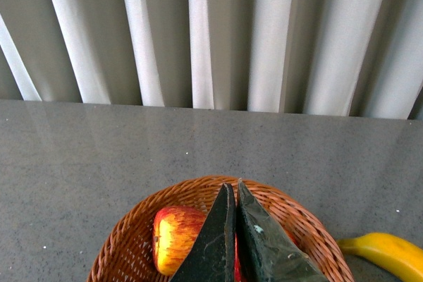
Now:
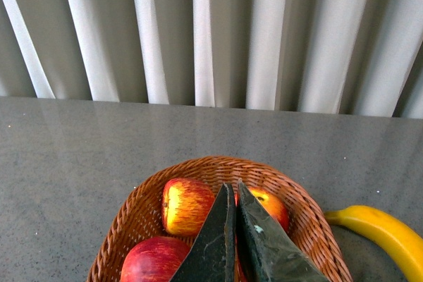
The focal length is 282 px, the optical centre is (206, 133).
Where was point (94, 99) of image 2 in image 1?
[84, 102]
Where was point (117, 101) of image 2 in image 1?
[108, 103]
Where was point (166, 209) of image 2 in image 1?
[156, 244]
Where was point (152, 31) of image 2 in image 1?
[144, 28]
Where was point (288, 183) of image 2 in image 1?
[299, 211]
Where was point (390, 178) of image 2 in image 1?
[411, 193]
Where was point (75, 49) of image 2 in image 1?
[61, 48]
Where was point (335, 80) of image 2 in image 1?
[347, 80]
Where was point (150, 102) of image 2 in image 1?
[144, 104]
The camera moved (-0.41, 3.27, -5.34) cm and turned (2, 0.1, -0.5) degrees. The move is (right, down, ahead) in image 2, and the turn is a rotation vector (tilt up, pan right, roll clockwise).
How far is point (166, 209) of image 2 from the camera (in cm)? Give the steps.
In image 1: (156, 244)
Lens distortion: small
Corrected for the turn = (156, 244) rotated by (-2, -0.1, 0.5) degrees = (154, 255)
Parallax in y = 255 - 209 = 46 px
Pixels from centre = 255 - 133 = 122 px
Depth = (focal length × move down - pixels from centre × move ahead) / parallax = (282 × 3.27 - 122 × (-5.34)) / 46 = (922.14 - (-651.48)) / 46 = 1573.62 / 46 = 34.2 cm
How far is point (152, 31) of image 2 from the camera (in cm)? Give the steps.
In image 1: (144, 28)
Lens distortion: small
Corrected for the turn = (144, 28) rotated by (-2, -0.1, 0.5) degrees = (145, 39)
Parallax in y = 39 - 31 = 8 px, too small to triangulate
Depth ≈ 59.9 cm
